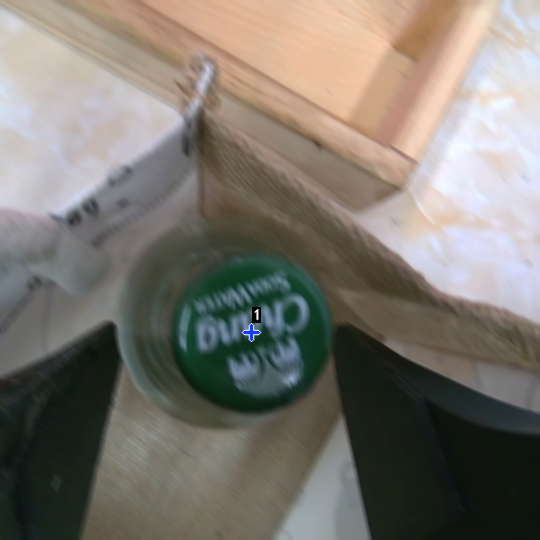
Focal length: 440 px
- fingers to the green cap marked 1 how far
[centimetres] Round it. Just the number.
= 8
